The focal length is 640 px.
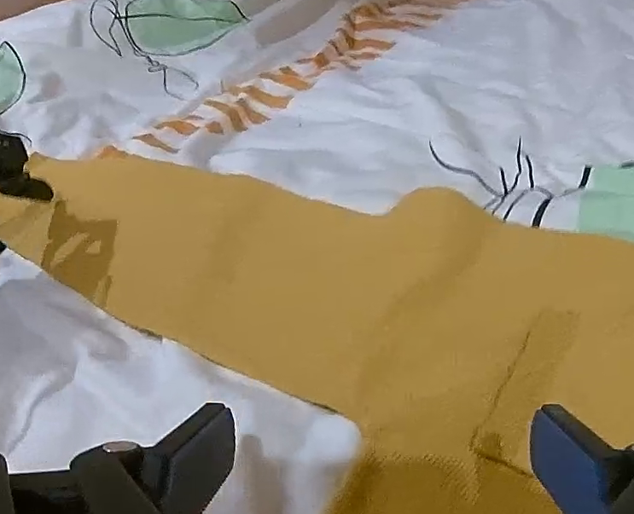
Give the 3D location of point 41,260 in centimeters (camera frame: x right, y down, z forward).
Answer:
(-16.7, 0.1, 35.9)

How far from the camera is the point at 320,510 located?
7.46 inches

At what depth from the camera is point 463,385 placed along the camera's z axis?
21.6 cm

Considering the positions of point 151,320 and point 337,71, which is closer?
point 151,320

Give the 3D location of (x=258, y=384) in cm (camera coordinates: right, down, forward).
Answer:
(-2.3, 4.9, 23.9)

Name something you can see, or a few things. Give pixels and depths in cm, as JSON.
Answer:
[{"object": "mustard-yellow knit garment", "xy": [436, 298], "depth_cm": 25.6}, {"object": "white duvet", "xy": [547, 95], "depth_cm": 43.6}]

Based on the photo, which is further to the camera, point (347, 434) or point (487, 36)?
point (487, 36)

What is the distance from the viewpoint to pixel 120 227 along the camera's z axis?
361 mm

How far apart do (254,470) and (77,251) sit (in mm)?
202

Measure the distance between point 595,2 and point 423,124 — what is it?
33.3 cm

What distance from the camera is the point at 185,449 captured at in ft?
0.366

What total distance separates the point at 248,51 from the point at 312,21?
85mm

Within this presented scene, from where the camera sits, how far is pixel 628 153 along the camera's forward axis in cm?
35.1

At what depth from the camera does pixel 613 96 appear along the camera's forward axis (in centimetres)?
40.9

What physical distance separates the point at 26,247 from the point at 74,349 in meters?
0.126

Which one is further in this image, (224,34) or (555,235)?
(224,34)

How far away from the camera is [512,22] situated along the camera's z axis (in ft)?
1.880

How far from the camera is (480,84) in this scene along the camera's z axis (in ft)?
1.536
